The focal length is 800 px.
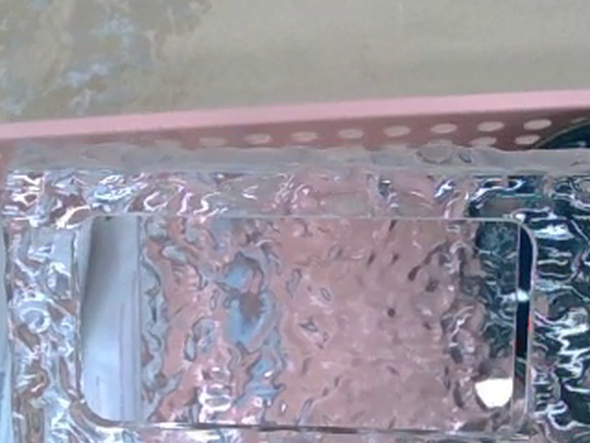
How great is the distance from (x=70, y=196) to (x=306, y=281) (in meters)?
0.04

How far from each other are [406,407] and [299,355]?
0.065 feet

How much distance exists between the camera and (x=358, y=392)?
13.0cm

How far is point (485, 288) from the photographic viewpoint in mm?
127

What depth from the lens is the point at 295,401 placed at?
0.13m

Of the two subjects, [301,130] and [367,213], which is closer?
[367,213]

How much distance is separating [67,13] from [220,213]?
0.838ft

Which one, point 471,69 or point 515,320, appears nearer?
point 515,320

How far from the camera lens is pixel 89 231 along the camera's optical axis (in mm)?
130

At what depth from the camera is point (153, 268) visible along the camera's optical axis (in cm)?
12.9

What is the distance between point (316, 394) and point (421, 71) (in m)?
0.23

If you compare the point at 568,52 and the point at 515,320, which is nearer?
the point at 515,320

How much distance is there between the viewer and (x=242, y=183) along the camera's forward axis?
0.13 metres

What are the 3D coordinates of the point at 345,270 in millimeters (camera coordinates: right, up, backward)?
(8, -8, -128)

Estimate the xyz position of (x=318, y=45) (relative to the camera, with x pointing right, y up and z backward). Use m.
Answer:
(0.010, 0.072, -0.342)

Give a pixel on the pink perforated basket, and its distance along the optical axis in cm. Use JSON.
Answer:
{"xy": [314, 117], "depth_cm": 25.1}

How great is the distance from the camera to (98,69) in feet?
1.14

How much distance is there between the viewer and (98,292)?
0.426 feet
